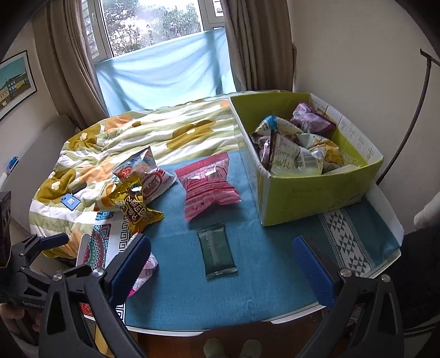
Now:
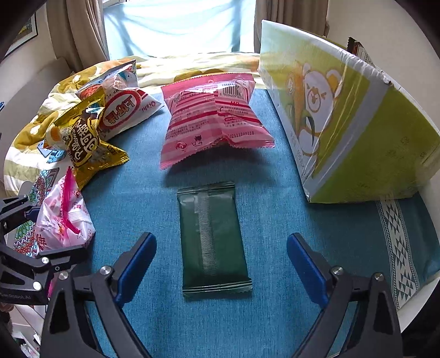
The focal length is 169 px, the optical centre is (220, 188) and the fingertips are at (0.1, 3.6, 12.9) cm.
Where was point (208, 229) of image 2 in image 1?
[214, 246]
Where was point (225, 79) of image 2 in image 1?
[210, 162]
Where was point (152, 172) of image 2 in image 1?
[180, 222]
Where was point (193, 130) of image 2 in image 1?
[199, 200]
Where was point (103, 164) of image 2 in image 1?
[150, 221]
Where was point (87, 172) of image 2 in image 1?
[142, 226]
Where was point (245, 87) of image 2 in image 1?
[222, 168]
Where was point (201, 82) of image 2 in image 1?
[197, 167]
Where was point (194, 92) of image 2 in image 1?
[196, 179]
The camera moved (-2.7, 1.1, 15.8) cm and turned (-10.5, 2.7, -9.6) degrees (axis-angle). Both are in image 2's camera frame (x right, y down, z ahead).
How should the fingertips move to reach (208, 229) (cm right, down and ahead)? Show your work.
Same point in image 1: (214, 246)
Lens distortion: too large to triangulate
Depth by eye ≈ 13.4 cm
Right of the camera ≈ -0.9 cm
Down from the camera ≈ 3.4 cm
From the fingertips = (right, down, depth) - fingertips = (-0.9, 3.4, 13.4) - (0.1, 3.6, 12.9) = (-1.0, -0.2, 0.5) cm
Between the fingers? maybe
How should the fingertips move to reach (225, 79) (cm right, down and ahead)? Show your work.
Same point in image 1: (210, 162)
Lens distortion: too large to triangulate
Depth by eye ≈ 17.1 cm
Right of the camera ≈ 0.6 cm
Down from the camera ≈ -12.8 cm
From the fingertips = (right, down, depth) - fingertips = (0.6, -12.8, 17.1) - (0.1, 3.6, 12.9) = (0.5, -16.4, 4.2) cm
Between the fingers? no
